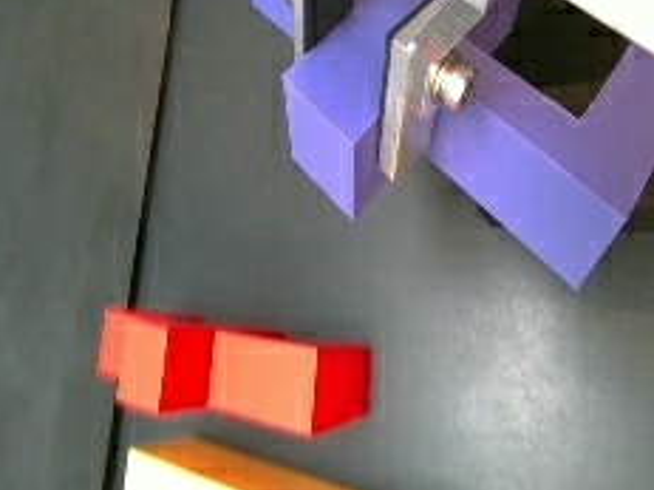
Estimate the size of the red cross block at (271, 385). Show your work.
Real size ≈ 8.6 cm
Edge pixels: (210, 380), (365, 394)
Size in the image = sqrt((365 - 210)^2 + (394 - 380)^2) = 156 px
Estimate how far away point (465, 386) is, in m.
0.24
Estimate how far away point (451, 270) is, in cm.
25.3
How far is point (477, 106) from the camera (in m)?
0.14
